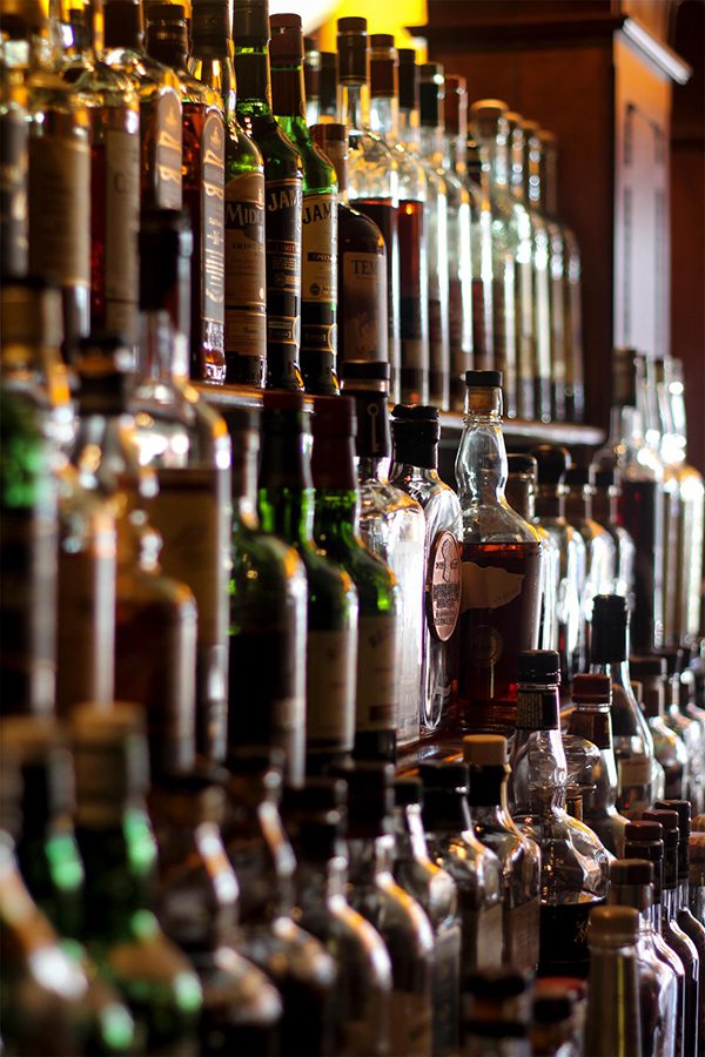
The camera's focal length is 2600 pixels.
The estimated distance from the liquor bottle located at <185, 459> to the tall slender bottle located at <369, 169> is 3 ft.
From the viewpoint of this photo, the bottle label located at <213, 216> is 5 ft away.
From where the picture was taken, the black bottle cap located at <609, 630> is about 7 ft away.
